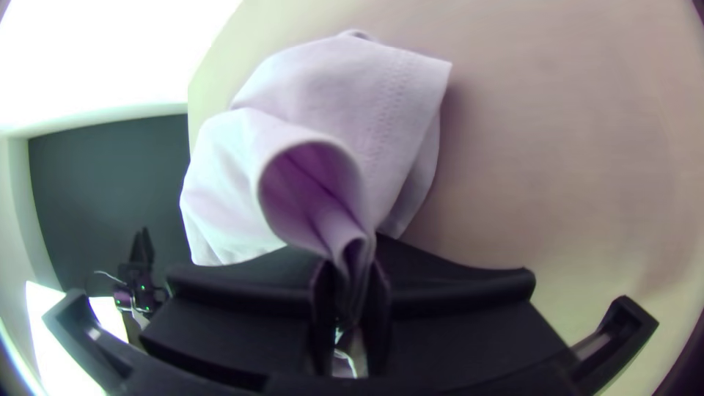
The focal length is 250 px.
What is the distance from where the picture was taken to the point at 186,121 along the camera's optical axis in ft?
4.650

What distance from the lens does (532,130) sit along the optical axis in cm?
6.2

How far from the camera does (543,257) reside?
62mm

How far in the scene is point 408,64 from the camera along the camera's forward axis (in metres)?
0.079

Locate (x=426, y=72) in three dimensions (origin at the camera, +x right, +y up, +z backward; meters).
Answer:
(0.025, 0.032, -0.078)

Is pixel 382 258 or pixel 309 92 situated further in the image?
pixel 309 92

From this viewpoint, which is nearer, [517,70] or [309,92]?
[517,70]

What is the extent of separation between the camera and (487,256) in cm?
7.8

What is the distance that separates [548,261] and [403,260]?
0.053m

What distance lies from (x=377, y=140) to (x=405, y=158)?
1.1 centimetres

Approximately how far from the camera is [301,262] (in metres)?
0.060

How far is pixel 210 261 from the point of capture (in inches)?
6.16

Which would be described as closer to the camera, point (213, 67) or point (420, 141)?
point (420, 141)

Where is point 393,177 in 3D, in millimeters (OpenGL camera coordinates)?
(15, -3, -85)

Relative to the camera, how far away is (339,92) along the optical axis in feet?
0.288

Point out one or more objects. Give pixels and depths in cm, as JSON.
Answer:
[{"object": "t-shirt", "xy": [329, 95], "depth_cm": 8.9}]

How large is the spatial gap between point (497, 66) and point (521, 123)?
2.0 centimetres

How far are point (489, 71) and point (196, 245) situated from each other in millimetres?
204
